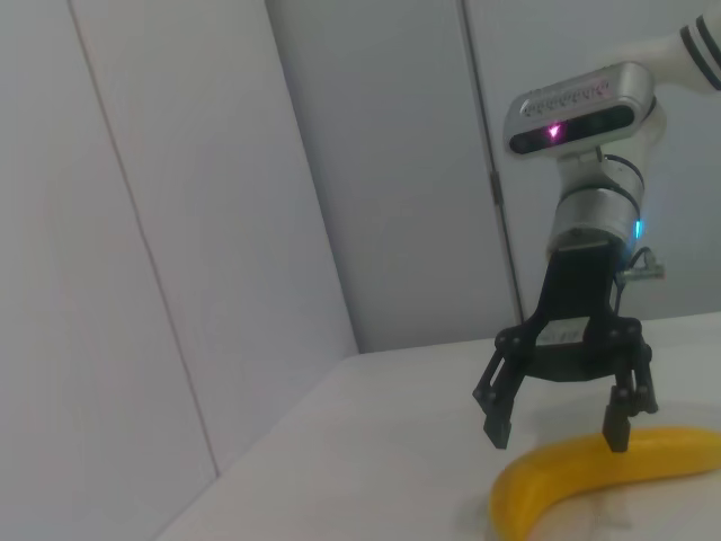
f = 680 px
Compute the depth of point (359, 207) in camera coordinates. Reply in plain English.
Approximately 39.3 in.
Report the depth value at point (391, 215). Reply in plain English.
Estimated at 38.7 in.
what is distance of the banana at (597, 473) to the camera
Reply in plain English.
Roughly 20.1 in.
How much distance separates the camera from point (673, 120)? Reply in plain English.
Point (673, 120) sits about 32.6 in away.
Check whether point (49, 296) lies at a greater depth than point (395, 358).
no
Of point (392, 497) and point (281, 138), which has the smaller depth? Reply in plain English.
Should be point (392, 497).
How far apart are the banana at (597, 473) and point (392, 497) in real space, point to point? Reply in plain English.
Around 6.5 in, point to point.
